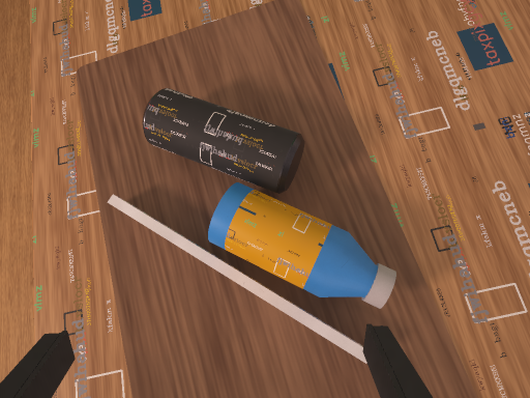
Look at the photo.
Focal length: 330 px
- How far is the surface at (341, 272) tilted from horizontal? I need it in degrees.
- 30°
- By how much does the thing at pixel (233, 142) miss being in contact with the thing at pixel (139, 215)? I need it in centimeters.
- 5 cm
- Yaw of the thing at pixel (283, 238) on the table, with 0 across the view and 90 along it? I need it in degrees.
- 26°
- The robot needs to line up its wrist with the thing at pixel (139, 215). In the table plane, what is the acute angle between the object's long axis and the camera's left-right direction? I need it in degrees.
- 31°
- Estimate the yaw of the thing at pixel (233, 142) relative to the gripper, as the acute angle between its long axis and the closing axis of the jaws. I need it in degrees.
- 24°
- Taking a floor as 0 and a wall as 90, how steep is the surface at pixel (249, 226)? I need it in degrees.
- 10°
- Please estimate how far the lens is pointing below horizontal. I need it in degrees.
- 73°
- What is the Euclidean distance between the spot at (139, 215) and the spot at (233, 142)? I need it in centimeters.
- 10 cm
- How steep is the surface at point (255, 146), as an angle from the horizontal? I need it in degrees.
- 12°
